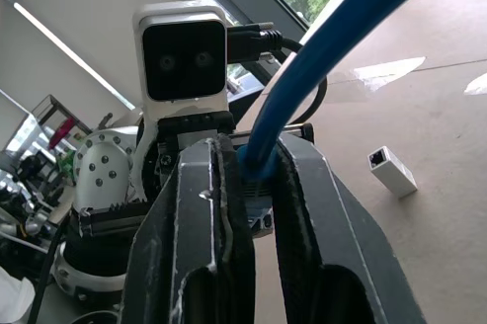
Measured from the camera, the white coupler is 281 mm away.
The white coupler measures 21 mm across.
